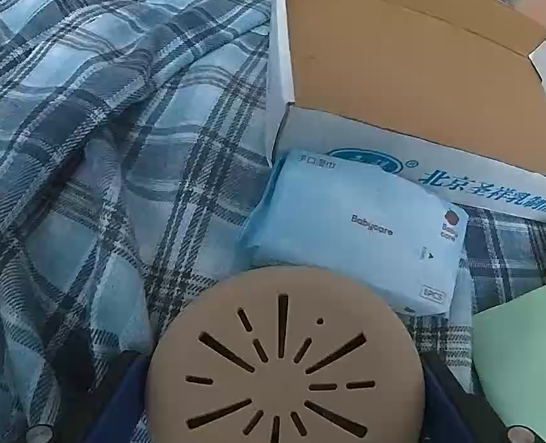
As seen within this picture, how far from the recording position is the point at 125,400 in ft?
0.291

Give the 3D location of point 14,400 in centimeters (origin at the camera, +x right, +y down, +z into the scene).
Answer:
(-7.7, 5.1, 8.8)

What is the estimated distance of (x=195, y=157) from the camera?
0.156 meters

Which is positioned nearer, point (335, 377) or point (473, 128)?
point (335, 377)

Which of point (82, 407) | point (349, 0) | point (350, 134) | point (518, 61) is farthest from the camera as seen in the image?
point (518, 61)

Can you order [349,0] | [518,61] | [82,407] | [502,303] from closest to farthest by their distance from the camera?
[82,407], [502,303], [349,0], [518,61]

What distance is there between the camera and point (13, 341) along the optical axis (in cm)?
9.5

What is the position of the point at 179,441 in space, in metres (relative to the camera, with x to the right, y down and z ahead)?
(-0.025, 0.057, 0.089)

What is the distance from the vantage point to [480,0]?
0.238 metres

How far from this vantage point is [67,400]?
0.321 ft

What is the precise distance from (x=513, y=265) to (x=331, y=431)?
0.135m

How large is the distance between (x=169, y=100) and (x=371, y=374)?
142 millimetres

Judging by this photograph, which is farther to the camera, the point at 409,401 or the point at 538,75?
the point at 538,75

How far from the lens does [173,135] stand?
0.161 metres

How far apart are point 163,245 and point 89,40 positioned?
10.9 centimetres

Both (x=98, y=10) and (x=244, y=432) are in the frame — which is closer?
(x=244, y=432)

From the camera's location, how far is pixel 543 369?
12.0cm

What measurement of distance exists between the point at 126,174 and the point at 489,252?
0.168 meters

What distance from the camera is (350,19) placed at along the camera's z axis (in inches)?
8.99

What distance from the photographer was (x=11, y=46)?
0.491 ft

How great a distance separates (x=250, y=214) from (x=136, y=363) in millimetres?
74

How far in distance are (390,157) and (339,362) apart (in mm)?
80

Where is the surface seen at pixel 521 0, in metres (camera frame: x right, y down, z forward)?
(0.883, -0.820, 1.031)
